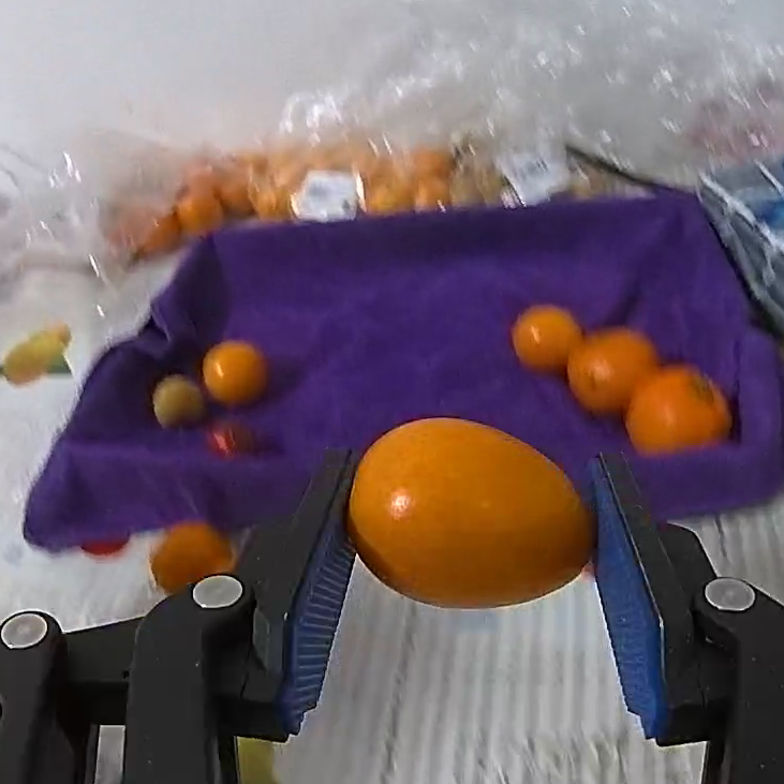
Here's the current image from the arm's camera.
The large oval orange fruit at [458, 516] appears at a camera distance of 9.6 centimetres.
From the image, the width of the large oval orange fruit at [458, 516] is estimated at 3.9 centimetres.
